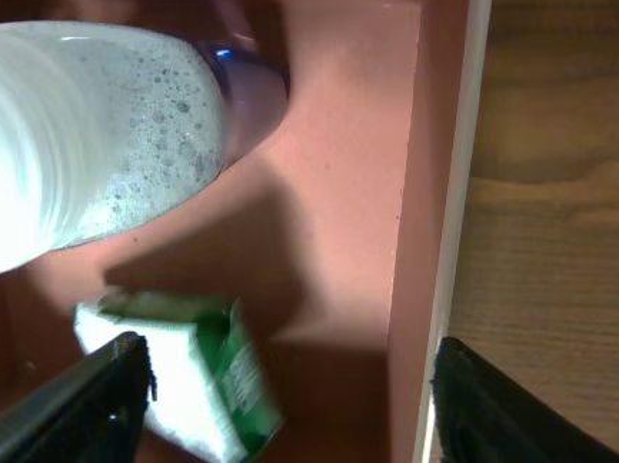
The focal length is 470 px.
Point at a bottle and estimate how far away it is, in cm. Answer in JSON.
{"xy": [20, 135], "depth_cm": 7.1}
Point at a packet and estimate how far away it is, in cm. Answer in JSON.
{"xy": [196, 376], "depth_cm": 18.0}
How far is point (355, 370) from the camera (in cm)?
21.3
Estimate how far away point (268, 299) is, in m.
0.21
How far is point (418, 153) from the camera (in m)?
0.16
